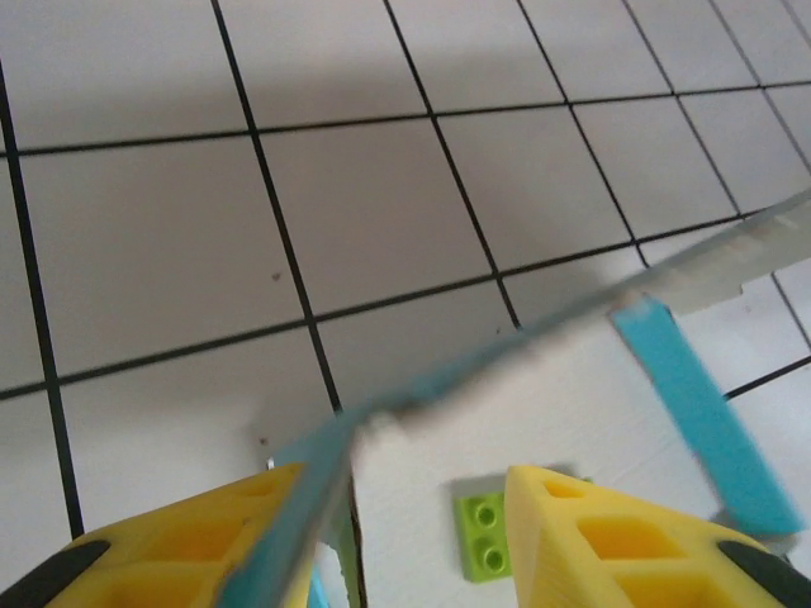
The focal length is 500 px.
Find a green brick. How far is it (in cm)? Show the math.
Pixel: (477, 513)
Endpoints: (478, 496), (486, 580)
Size in the image = √((486 - 478)² + (580 - 496)²) = 84 px
Actual size ≈ 3.2 cm
Depth = focal length · actual size / size in the image = 500 · 3.2 / 84 = 19.0 cm
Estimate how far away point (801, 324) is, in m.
0.318
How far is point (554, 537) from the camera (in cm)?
6.6
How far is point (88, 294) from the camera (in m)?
0.198
